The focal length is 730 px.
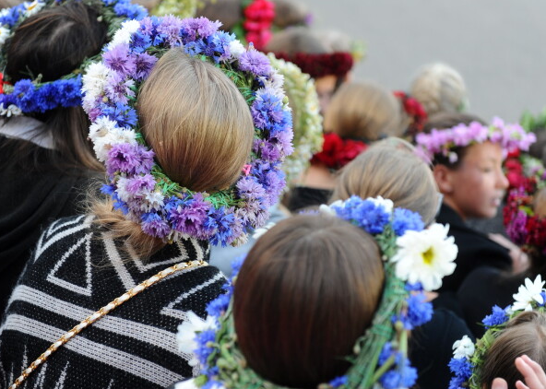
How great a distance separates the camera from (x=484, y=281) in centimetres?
311

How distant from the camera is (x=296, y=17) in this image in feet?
20.8

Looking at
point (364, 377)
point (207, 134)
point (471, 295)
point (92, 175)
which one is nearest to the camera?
point (364, 377)

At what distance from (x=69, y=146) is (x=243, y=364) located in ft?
4.24

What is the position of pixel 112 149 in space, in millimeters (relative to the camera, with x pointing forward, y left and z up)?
(1791, 398, 111)

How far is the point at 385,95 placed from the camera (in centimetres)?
411

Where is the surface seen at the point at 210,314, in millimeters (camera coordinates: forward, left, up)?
(1533, 131, -254)

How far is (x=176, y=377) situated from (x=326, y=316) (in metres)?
0.55

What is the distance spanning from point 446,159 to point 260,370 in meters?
2.78

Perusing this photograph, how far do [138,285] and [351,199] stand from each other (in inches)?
22.4

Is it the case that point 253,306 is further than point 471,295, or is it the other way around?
point 471,295

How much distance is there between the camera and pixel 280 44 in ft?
15.9

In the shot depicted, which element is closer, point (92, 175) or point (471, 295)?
point (92, 175)

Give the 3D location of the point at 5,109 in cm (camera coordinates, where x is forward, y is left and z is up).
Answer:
(243, 89, 29)

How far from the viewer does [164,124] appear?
177 centimetres

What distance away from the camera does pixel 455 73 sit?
5.39 metres

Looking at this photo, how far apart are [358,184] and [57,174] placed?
1053mm

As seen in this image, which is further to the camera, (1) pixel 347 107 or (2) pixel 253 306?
(1) pixel 347 107

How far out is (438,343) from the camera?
2492 millimetres

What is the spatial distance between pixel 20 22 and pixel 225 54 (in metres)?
0.97

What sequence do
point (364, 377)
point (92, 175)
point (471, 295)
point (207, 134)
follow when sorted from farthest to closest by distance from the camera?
point (471, 295), point (92, 175), point (207, 134), point (364, 377)

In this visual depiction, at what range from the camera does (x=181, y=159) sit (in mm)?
1771

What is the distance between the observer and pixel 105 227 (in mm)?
1884
